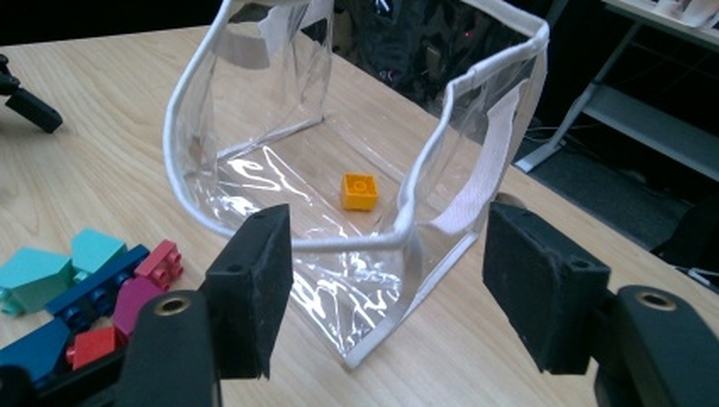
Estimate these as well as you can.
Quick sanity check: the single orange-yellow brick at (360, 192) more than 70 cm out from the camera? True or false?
false

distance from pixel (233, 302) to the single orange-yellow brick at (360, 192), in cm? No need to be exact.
~30 cm

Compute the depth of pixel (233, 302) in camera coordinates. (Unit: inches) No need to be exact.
~3 in

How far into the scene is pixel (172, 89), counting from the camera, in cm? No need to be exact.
~46 cm

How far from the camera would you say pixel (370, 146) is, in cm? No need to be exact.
~46 cm

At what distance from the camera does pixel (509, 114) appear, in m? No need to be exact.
~0.24 m

